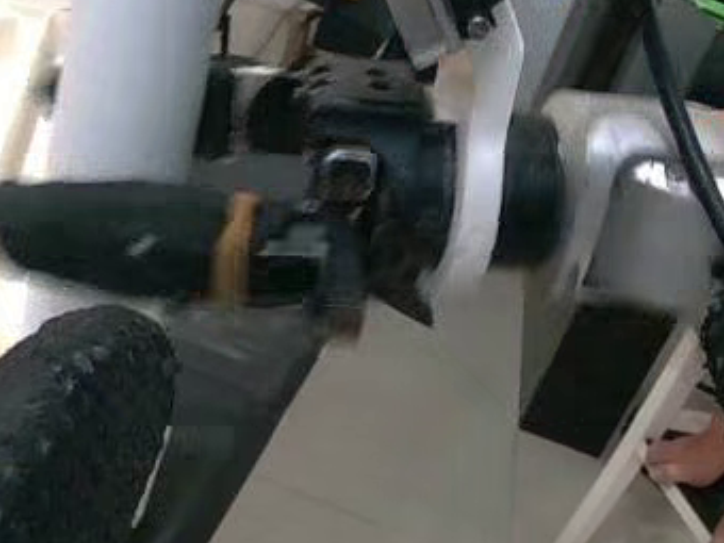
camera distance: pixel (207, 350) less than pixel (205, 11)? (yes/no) No
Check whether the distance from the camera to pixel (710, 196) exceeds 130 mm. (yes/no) Yes
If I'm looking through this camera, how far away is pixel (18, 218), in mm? The depth is 217 mm.
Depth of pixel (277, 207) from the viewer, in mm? Approximately 221 mm.
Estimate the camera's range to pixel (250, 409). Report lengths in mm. The depth is 398 mm.
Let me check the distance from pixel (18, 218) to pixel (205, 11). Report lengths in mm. Close to 73 mm.
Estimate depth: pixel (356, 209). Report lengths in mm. 225 mm or so.
